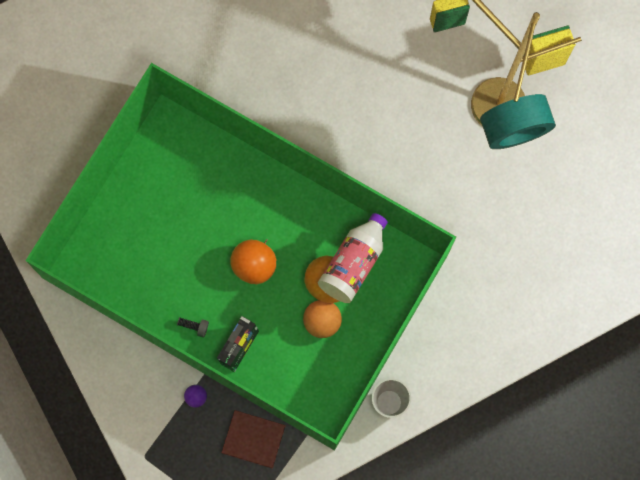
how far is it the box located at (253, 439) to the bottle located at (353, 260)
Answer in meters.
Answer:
Close to 0.36 m.
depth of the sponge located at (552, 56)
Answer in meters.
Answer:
2.62 m.
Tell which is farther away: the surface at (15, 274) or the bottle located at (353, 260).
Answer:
That's the surface at (15, 274).
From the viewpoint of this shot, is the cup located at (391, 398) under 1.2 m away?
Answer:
nope
